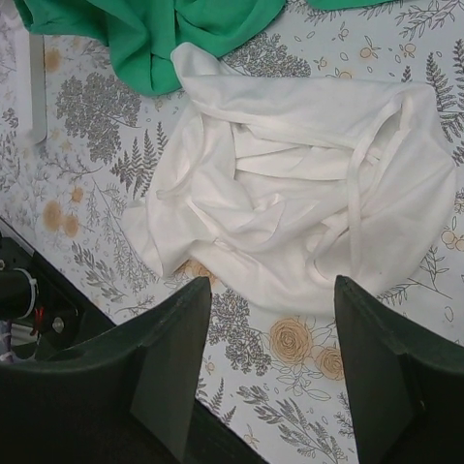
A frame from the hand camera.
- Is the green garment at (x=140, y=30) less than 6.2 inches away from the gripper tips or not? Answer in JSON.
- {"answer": false}
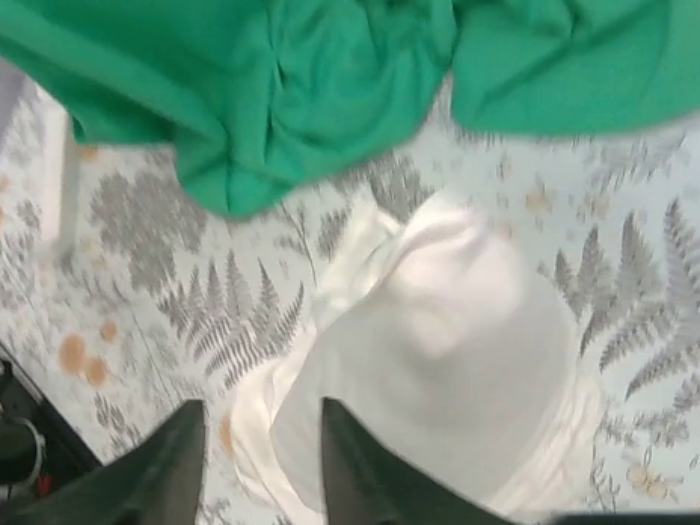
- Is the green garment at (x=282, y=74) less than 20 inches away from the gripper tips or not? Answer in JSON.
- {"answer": true}
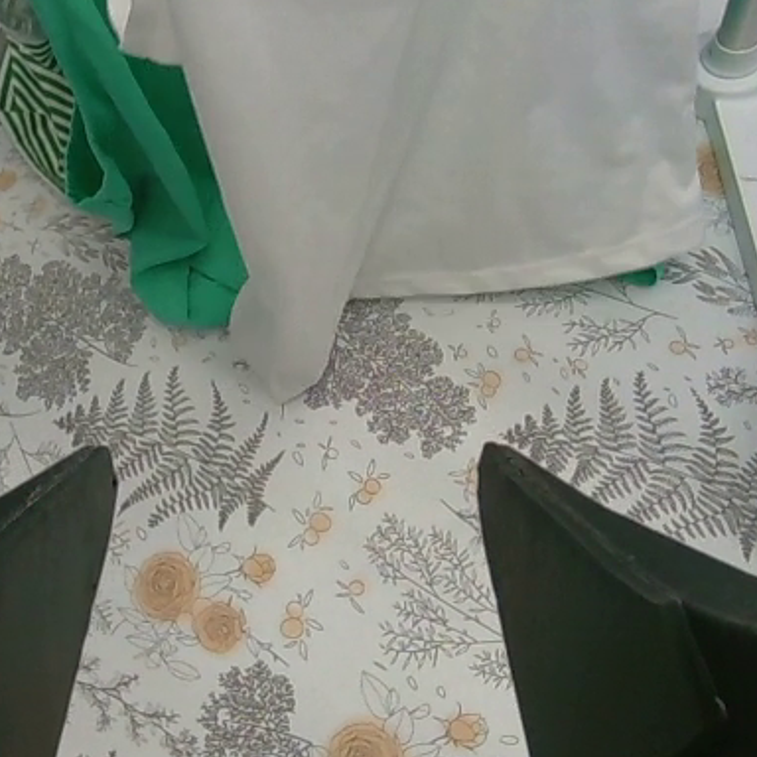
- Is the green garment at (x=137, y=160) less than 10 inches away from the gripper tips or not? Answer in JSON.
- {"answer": false}
